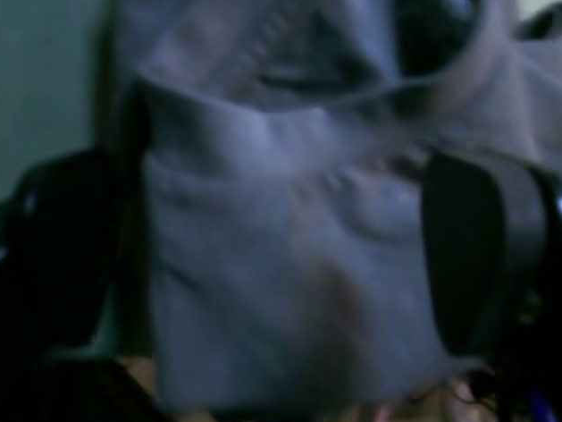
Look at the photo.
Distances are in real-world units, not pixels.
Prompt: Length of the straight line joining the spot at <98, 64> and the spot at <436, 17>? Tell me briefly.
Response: That's roughly 10.0 centimeters.

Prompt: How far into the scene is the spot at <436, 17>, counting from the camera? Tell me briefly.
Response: It's 14.8 centimeters away.

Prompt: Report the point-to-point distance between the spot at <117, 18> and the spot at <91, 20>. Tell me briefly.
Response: Estimated: 1.3 centimeters.

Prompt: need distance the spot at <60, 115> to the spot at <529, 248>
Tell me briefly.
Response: ~12.3 centimeters

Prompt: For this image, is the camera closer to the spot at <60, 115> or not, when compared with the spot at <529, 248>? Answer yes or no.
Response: no

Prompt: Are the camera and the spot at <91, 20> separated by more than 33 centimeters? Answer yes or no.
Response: no

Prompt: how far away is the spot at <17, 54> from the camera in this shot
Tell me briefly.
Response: It's about 12.8 centimeters away.

